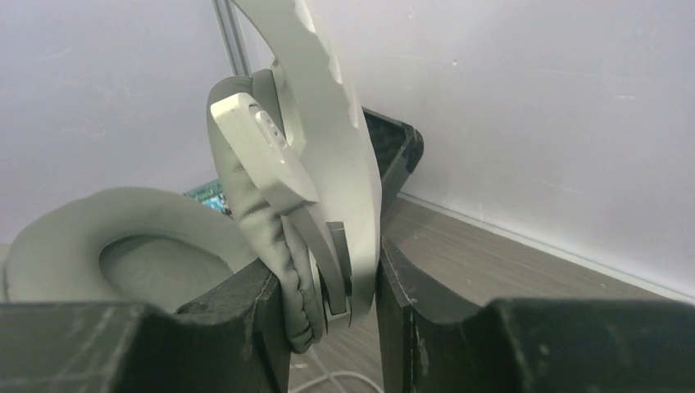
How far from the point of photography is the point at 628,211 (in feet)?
1.402

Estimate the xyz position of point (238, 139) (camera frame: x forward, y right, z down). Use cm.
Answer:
(7.4, -2.2, -1.3)

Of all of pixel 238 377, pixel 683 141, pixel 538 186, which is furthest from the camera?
pixel 538 186

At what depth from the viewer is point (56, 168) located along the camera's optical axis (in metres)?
0.592

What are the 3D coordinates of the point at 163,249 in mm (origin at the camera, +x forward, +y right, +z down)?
(156, -79, 21)

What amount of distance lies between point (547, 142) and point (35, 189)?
782 mm

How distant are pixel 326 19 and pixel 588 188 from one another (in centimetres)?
46.0

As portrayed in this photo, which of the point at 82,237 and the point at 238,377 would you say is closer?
the point at 238,377

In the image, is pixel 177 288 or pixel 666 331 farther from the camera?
pixel 177 288

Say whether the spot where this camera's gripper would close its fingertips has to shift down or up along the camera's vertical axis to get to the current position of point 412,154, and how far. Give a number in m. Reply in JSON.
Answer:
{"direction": "up", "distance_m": 0.076}

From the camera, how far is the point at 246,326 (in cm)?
6.4

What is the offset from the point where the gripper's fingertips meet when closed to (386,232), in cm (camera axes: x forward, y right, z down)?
(41.6, 7.2, 3.3)

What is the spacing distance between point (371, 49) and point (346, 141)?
50.9 centimetres

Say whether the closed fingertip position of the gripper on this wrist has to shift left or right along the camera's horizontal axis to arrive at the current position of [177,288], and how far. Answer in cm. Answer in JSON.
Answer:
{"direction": "left", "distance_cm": 6.7}

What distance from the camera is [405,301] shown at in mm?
79

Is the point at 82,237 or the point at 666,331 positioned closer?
the point at 666,331

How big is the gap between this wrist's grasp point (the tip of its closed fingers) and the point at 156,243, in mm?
80

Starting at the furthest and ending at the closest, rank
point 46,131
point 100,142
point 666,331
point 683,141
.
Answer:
point 100,142 > point 46,131 > point 683,141 > point 666,331

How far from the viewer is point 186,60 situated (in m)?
0.692

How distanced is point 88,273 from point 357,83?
0.537 m

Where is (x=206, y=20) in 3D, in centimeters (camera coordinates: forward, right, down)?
(69.1, -26.9, -35.4)

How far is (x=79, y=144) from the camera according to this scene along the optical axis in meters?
0.605

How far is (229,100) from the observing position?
71 millimetres

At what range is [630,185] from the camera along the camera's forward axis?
411mm

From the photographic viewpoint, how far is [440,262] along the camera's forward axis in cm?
50.2

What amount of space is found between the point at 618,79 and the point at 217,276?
0.434 meters

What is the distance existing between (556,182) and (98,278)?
507 millimetres
